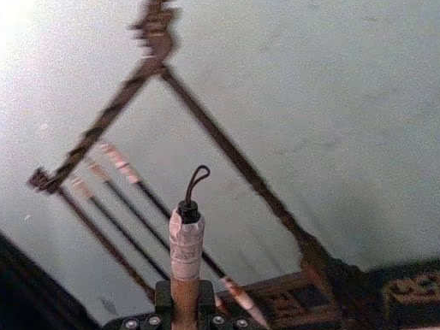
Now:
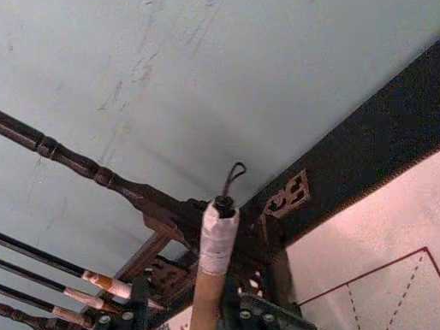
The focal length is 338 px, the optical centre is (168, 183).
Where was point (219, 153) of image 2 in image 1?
[361, 224]
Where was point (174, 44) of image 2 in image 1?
[371, 131]
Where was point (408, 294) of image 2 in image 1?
out of view
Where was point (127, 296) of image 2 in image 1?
[247, 307]
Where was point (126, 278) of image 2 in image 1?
[253, 293]
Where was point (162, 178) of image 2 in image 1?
hidden
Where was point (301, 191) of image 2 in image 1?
[432, 290]
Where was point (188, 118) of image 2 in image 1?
[350, 188]
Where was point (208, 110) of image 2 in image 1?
[371, 189]
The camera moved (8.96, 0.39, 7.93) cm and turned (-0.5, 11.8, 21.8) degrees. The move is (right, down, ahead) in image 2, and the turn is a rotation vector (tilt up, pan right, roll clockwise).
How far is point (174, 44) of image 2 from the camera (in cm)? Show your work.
In image 1: (371, 131)
Lens distortion: small
With the camera's turn undone = (371, 131) rotated by (0.5, -11.8, -21.8) degrees = (257, 79)
Parallax in x = 257 − 174 = 83 px
Pixels from centre = 257 − 168 = 89 px
Depth = (focal length × move right − pixels from centre × move ahead) ÷ parallax = (338 × 8.96 − 89 × 7.93) ÷ 83 = (3028.48 − 705.77) ÷ 83 = 2322.71 ÷ 83 = 28.0 cm
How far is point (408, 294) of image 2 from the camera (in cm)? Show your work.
In image 1: out of view, so can't triangulate
Estimated depth ≈ 17.8 cm
